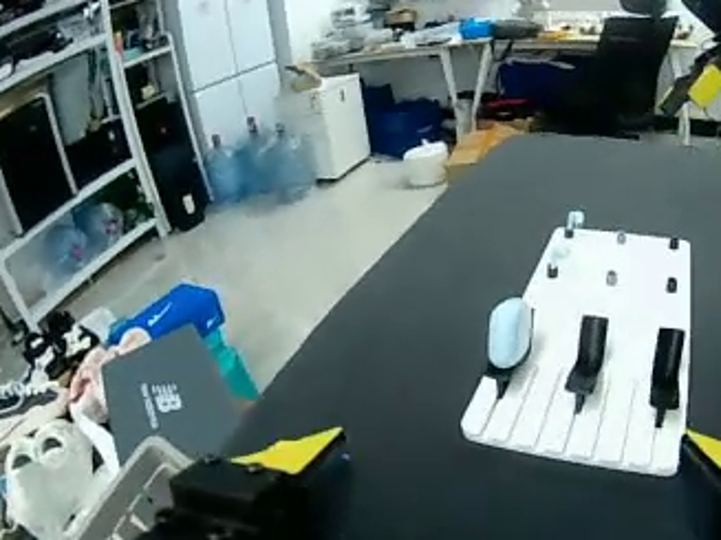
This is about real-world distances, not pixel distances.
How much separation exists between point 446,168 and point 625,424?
224.0 cm

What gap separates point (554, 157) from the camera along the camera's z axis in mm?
704

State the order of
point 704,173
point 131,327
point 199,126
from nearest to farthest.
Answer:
point 704,173, point 131,327, point 199,126

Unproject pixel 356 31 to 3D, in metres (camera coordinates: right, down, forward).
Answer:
(-0.145, -1.777, 3.231)

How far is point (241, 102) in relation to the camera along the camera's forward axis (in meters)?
3.277

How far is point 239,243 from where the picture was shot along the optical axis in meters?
2.664

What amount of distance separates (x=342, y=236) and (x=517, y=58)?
154.9cm

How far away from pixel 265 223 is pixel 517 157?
7.306 ft

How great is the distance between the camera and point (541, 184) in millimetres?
629

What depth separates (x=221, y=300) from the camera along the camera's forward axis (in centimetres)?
218.4

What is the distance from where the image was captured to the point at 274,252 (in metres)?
2.440

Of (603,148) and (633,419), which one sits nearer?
(633,419)

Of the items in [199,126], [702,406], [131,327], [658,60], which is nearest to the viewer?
[702,406]

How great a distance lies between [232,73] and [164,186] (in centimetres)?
93.2

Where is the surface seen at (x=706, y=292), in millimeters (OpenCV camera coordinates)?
(327, 23, 355)

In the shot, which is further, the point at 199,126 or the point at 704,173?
the point at 199,126

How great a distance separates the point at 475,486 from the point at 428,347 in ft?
0.493

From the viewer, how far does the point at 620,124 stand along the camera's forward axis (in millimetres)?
1928

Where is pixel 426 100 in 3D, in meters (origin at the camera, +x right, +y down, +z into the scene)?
(0.419, -1.203, 3.144)

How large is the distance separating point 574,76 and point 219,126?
2383mm

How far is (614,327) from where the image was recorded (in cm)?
35.0

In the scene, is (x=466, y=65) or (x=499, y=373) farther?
(x=466, y=65)

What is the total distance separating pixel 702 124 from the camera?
2.341 m
